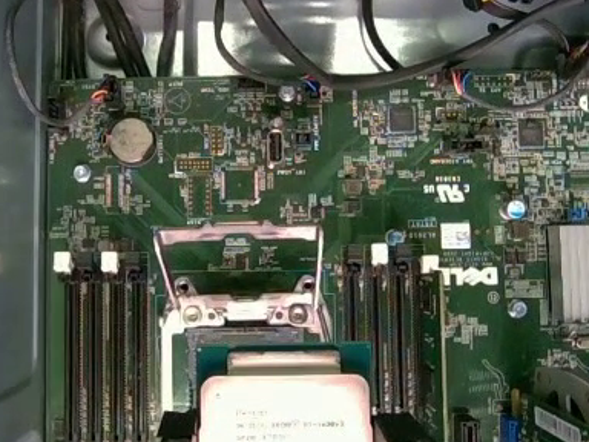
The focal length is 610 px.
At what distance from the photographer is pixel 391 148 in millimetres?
278

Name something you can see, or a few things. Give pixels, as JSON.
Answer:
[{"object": "cpu cover", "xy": [238, 237]}]

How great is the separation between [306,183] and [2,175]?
0.128 meters

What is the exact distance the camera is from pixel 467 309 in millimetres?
277

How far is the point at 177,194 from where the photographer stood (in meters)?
0.273

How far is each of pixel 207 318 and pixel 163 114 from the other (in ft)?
0.310

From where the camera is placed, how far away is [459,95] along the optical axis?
280 millimetres

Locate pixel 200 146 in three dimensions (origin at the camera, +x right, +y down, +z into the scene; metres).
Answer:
(-0.043, -0.034, 0.274)

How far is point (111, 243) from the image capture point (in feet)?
0.887

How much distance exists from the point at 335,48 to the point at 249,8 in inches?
3.50

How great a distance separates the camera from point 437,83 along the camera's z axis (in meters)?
0.280

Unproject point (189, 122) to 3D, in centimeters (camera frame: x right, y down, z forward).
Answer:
(-4.8, -4.5, 27.4)

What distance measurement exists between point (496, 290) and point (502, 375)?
3.7 cm

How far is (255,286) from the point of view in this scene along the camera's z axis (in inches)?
10.75

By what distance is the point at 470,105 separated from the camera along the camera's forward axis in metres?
0.281
